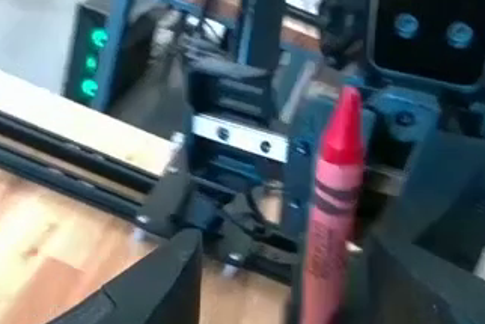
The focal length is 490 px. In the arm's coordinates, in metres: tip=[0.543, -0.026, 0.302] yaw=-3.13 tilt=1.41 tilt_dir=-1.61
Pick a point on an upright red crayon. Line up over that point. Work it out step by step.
Upright red crayon: at (321, 249)
Spot straight below the gripper: (290, 254)
Offset right in the image ≈ 0.004 m
Offset up in the image ≈ -0.002 m
Image right, in the arm's axes = (cos(yaw), sin(yaw)) = (cos(-3.13), sin(-3.13)) = (-1.000, -0.012)
Image up, in the arm's axes = (-sin(yaw), cos(yaw)) = (0.012, -1.000)
Move = offset right × image right + offset up × image up = 0.004 × (-1.000, -0.012) + (-0.002) × (0.012, -1.000) = (-0.004, 0.002) m
New position = tip + move = (0.543, -0.026) + (-0.004, 0.002) = (0.539, -0.024) m
Length of the move = √((-0.004)² + 0.002²) = 0.004 m
Lined up already (within 0.02 m)? 0.004 < 0.02, so yes
